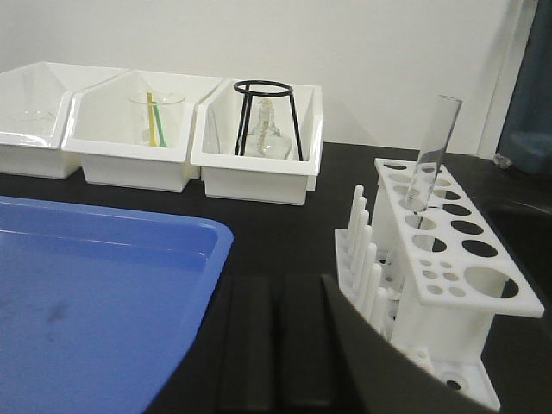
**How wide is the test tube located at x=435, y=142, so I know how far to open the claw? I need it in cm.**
Around 1.8 cm across.

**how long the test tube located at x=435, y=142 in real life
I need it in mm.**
Maybe 92 mm.

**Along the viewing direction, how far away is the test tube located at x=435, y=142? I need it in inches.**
About 13.0 in from the camera.

